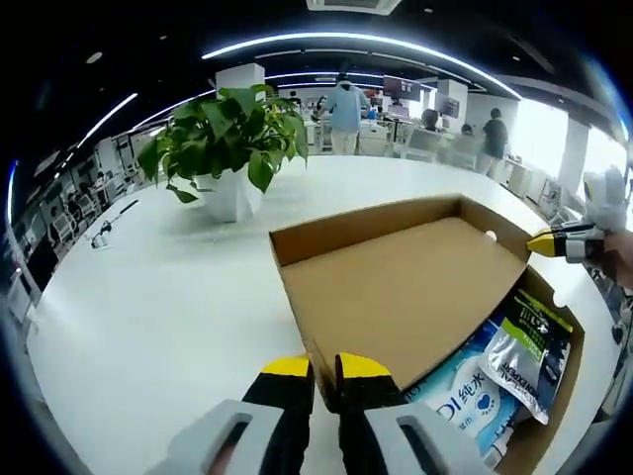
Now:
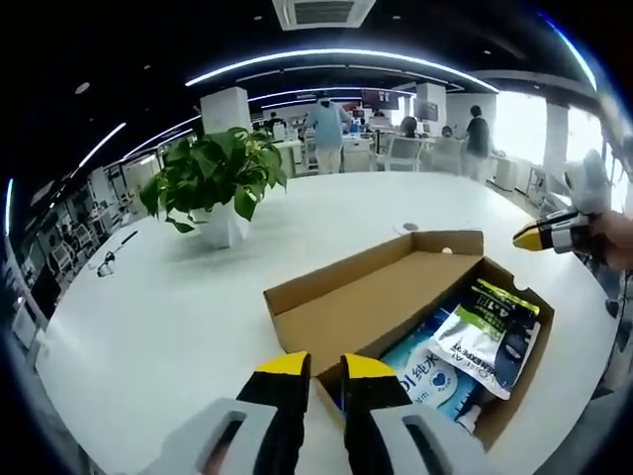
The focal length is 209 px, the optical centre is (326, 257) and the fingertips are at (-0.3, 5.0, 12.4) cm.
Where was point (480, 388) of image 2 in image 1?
[518, 410]
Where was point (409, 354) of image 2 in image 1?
[455, 372]
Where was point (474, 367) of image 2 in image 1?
[520, 389]
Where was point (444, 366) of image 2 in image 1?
[490, 387]
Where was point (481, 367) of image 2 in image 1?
[526, 389]
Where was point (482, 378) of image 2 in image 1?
[527, 401]
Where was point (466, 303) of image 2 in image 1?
[511, 315]
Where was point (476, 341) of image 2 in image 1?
[522, 361]
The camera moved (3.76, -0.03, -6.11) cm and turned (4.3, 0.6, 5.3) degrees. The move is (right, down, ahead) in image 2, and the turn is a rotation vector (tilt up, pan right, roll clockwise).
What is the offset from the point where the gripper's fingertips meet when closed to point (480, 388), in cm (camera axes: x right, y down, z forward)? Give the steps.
Match in image 1: (518, 410)
Lens distortion: too large to triangulate
Estimated depth: about 13.8 cm
Right of the camera: about 15.8 cm
Down from the camera: about 13.4 cm
Offset = (right, down, depth) - fingertips = (15.8, 13.4, 13.8) - (-0.3, 5.0, 12.4) = (16.1, 8.4, 1.4) cm
Between the fingers? no
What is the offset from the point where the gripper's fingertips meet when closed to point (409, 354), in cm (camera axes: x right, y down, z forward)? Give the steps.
Match in image 1: (455, 372)
Lens distortion: too large to triangulate
Estimated depth: about 19.7 cm
Right of the camera: about 9.1 cm
Down from the camera: about 10.6 cm
Offset = (right, down, depth) - fingertips = (9.1, 10.6, 19.7) - (-0.3, 5.0, 12.4) = (9.4, 5.6, 7.3) cm
Between the fingers? no
